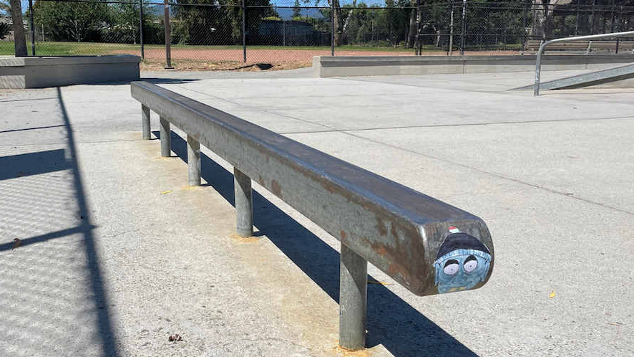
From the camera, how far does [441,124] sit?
783 cm

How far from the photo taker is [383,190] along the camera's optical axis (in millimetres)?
1906

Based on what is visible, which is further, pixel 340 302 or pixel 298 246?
pixel 298 246

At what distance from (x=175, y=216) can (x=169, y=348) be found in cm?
169

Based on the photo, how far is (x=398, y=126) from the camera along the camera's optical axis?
7.64 meters

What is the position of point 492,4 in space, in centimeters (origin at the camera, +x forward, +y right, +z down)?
(2242, 632, -628)

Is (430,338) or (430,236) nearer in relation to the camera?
(430,236)

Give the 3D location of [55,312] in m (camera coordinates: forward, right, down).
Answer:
(2.48, -1.09, 0.56)

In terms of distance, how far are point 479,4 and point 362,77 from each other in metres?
7.24

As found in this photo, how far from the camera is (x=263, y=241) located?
3.42 metres

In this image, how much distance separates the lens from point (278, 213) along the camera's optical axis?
157 inches

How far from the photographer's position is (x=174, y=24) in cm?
2826

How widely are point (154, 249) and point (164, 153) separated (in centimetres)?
247

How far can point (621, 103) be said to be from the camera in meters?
10.4

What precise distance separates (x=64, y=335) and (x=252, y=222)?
136 centimetres

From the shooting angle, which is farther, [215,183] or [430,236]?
[215,183]

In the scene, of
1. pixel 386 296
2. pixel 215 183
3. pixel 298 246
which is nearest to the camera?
pixel 386 296

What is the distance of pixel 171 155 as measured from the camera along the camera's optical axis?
18.7 feet

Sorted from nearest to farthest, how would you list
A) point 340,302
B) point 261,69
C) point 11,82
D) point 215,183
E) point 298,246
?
point 340,302 < point 298,246 < point 215,183 < point 11,82 < point 261,69

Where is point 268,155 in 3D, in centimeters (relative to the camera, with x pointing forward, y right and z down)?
(257, -21, -10)

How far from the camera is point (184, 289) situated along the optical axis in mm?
2771

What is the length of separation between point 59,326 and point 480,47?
73.0 feet

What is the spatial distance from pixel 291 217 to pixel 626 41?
99.7 feet
